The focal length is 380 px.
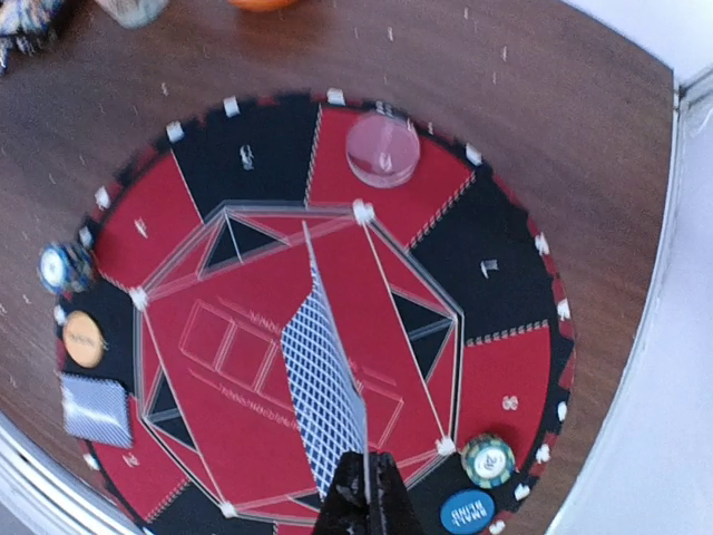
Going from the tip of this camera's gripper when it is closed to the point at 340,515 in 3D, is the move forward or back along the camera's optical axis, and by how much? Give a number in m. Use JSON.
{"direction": "back", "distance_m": 0.029}

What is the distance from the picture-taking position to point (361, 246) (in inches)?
11.60

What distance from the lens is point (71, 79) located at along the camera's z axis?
31.3 cm

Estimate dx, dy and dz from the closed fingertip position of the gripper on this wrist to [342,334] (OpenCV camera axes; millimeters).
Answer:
(-16, 0, 197)

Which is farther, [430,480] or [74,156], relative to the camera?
[74,156]

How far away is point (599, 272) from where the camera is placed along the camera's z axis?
295 mm

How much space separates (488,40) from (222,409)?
1.368 feet

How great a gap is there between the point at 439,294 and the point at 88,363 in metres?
0.325

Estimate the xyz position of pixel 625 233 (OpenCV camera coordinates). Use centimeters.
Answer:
(24.9, -2.9, 29.7)

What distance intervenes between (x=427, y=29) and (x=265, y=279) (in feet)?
0.906

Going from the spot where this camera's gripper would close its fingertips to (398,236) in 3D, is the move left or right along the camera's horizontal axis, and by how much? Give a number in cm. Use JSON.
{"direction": "right", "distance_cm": 2.7}

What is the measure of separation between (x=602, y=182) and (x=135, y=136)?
44.6cm

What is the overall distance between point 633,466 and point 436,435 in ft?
0.615

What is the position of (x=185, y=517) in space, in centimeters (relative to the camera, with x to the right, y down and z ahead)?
(-16.7, 23.9, 27.5)

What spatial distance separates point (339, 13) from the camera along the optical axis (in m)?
0.315

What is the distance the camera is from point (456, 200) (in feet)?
0.975

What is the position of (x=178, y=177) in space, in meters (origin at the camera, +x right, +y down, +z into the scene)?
(-0.160, -0.076, 0.300)

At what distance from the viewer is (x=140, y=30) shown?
1.039 ft

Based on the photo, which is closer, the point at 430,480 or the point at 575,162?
the point at 430,480

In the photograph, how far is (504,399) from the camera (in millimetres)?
285

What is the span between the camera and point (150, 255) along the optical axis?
0.294 m

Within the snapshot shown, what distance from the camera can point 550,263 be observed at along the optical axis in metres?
0.294

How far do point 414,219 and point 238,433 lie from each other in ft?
0.748

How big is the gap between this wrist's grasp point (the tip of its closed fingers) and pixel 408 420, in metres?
0.207
